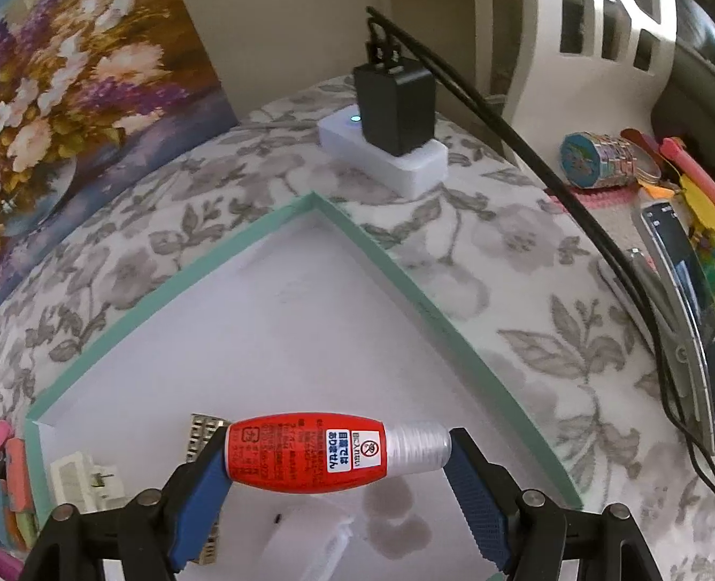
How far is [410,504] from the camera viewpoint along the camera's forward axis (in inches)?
5.01

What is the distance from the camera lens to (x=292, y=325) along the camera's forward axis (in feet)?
0.61

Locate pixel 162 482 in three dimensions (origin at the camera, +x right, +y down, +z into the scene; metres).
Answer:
(-0.113, 0.107, 0.141)

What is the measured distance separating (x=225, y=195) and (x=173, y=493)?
260mm

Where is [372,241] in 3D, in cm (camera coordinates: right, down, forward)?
(0.8, -2.6, 17.6)

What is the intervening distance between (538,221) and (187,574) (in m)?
0.32

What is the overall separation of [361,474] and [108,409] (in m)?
0.20

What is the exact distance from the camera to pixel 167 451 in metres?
0.15

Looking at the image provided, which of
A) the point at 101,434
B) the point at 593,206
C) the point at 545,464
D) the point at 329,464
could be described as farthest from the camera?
the point at 593,206

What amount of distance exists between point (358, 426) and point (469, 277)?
0.427ft

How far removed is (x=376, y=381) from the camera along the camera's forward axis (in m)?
0.16

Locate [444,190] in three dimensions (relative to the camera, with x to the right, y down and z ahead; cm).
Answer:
(6.7, -7.9, 24.1)

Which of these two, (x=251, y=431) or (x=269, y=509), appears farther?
(x=269, y=509)

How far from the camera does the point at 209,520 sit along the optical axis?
68mm

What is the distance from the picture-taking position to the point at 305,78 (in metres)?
0.41

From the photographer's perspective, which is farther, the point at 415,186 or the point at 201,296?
the point at 415,186

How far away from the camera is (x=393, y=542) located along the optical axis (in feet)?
0.39

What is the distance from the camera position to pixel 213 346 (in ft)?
0.61

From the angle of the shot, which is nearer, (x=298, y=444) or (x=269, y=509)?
(x=298, y=444)

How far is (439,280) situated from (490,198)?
92 mm

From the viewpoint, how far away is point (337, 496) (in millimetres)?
133

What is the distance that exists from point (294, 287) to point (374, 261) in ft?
0.17

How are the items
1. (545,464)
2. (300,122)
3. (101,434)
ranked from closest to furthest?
1. (545,464)
2. (101,434)
3. (300,122)
